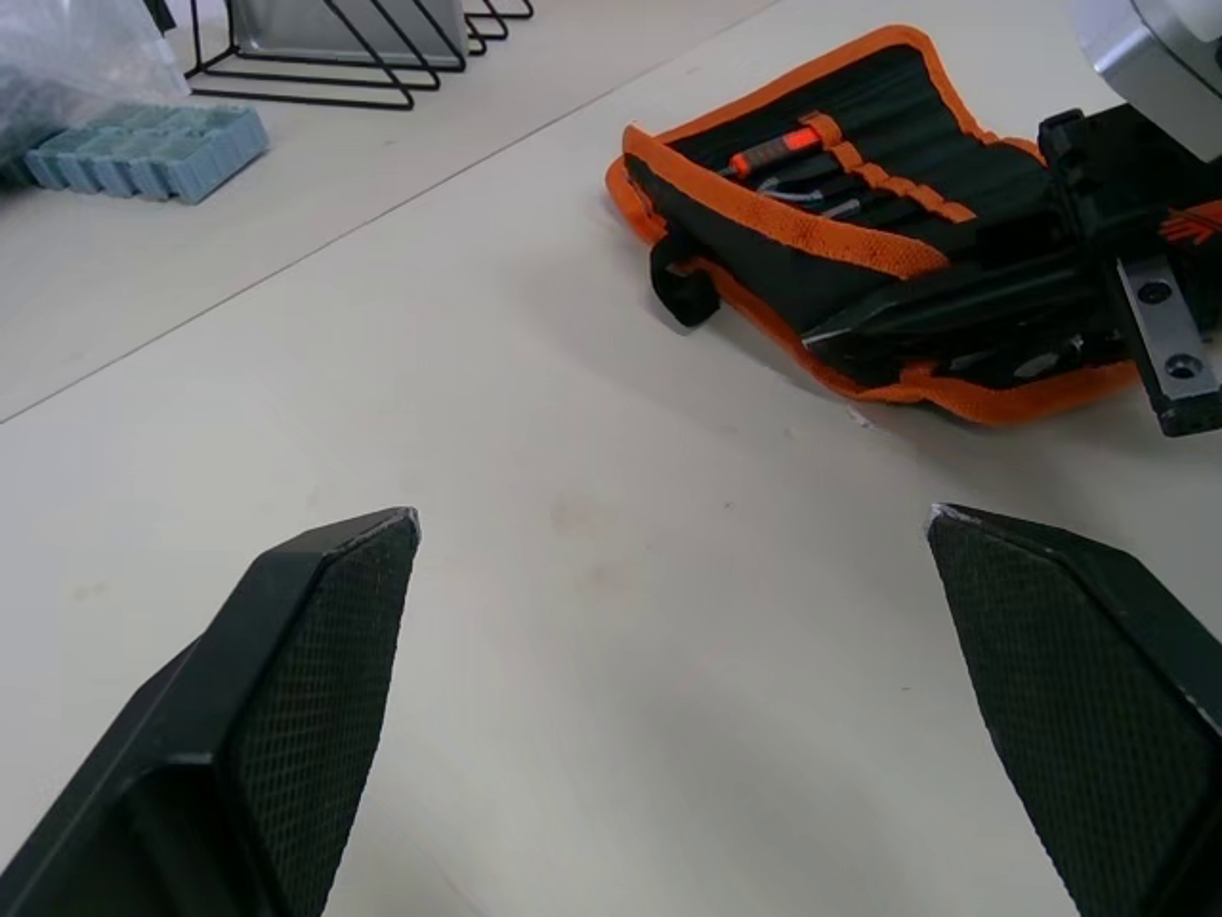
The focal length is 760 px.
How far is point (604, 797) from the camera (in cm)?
14.7
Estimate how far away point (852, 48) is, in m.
0.333
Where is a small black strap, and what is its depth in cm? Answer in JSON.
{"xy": [690, 297], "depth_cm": 25.2}
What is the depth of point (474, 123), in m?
0.390
